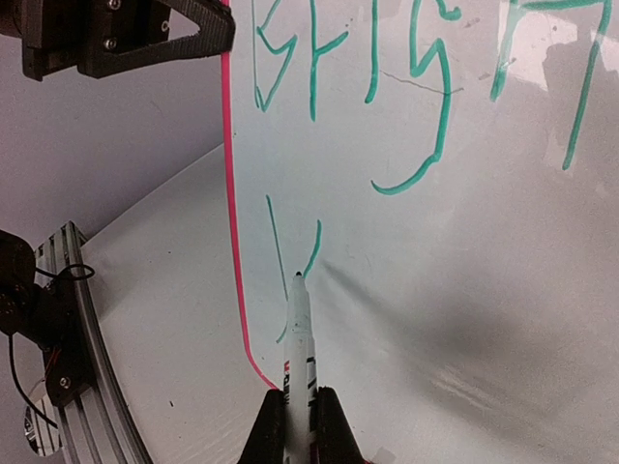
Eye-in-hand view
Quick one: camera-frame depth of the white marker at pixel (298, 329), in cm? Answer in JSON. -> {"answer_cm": 11.1}
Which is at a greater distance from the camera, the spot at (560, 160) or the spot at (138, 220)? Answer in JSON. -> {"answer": "spot at (138, 220)"}
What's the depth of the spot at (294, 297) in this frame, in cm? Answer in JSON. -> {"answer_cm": 12.4}
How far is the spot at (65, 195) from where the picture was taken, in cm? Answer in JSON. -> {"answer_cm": 42.4}
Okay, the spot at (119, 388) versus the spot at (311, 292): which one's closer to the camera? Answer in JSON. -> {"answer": "spot at (311, 292)"}
